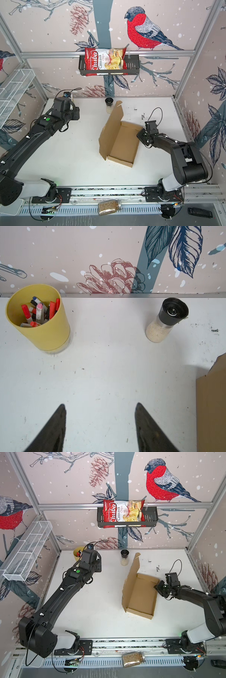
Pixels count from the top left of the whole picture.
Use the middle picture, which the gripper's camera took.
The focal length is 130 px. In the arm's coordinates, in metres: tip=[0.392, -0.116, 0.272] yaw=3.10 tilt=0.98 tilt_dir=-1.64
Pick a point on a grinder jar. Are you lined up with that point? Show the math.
Grinder jar: at (164, 324)
Going straight down, the gripper lands at: (94, 412)
Error right in the picture ≈ 0.180 m
Error up in the picture ≈ 0.188 m
Picture right, in the arm's axes = (cos(yaw), sin(yaw)) = (cos(3.10), sin(3.10)) = (-0.999, 0.042)
Picture up, in the arm's axes = (-sin(yaw), cos(yaw)) = (-0.042, -0.999)
Move = error right * picture right + error up * picture up = 0.180 * (-0.999, 0.042) + 0.188 * (-0.042, -0.999) = (-0.188, -0.180) m
New position = tip + move = (0.392, -0.116) + (-0.188, -0.180) = (0.204, -0.296) m
Distance to move = sqrt((-0.188)^2 + (-0.180)^2) = 0.260 m
Lined up (within 0.02 m)? 0.260 >= 0.02, so no
